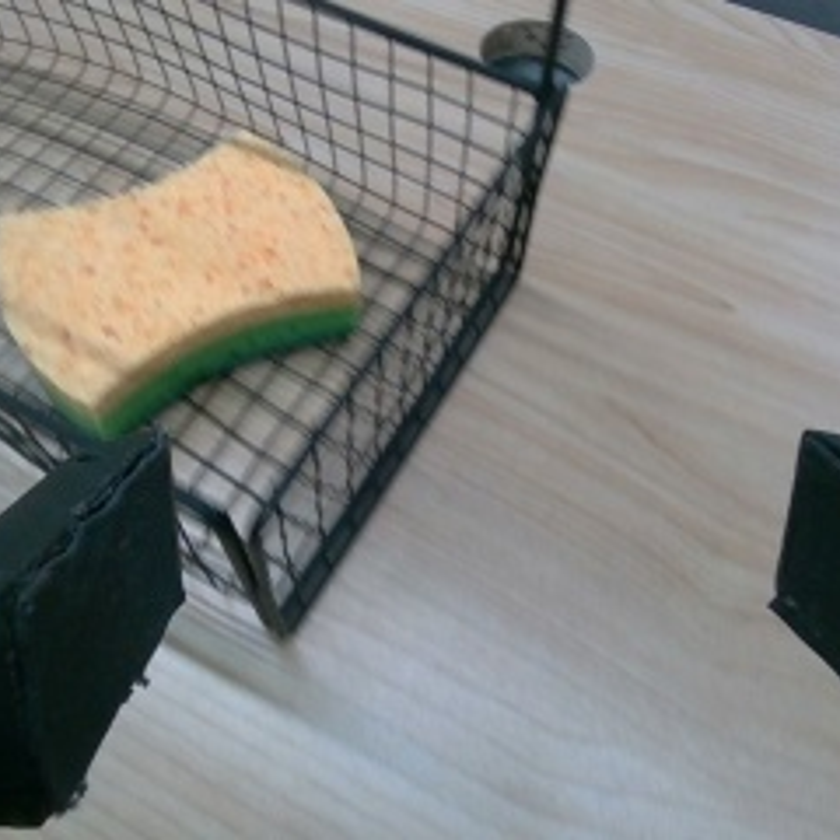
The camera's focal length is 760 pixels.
Please estimate the real-world length of the sponge @ (166,281), taking its longest visible dimension. [inches] Roughly is fine.

4 inches

Work out which of the sponge @ (166,281) and the basket @ (75,96) is closer to the camera.

the sponge

